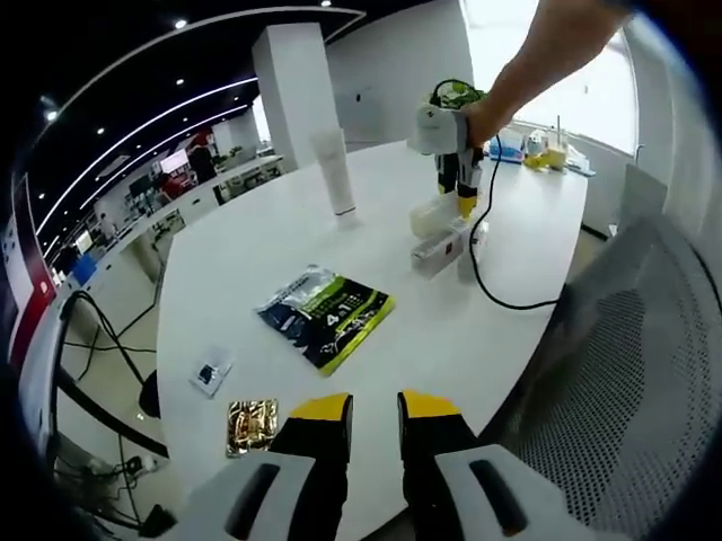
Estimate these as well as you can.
[request] In terms of distance from the camera, does pixel (414, 378) exceed pixel (249, 310)? Answer yes or no.
[reply] No
[request] What's the distance to pixel (537, 437) from the camera position? In cm, please. Roughly is fine. Reply in plain English.
[reply] About 13 centimeters from the camera.
[request] Which is closest to the camera between pixel (508, 342) and pixel (283, 147)? Reply in plain English.
[reply] Pixel (508, 342) is the nearer one.
